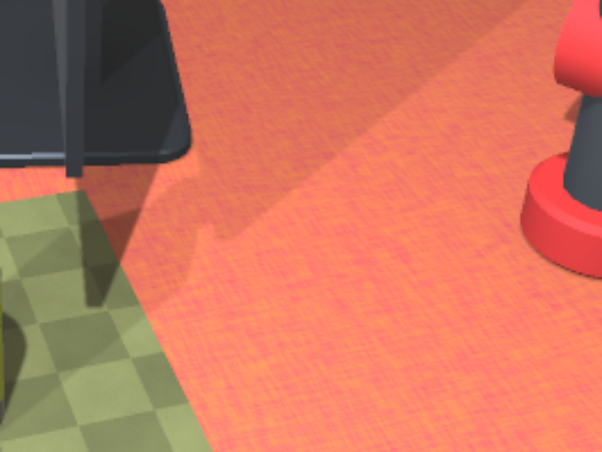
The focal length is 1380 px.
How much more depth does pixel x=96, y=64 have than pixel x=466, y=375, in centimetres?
16.6
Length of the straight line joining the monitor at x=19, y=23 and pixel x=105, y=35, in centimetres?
6.3
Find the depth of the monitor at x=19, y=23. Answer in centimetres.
95.9
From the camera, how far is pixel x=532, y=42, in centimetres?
102.5
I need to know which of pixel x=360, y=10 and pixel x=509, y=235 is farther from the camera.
pixel x=360, y=10
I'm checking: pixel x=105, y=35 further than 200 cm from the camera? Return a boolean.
False
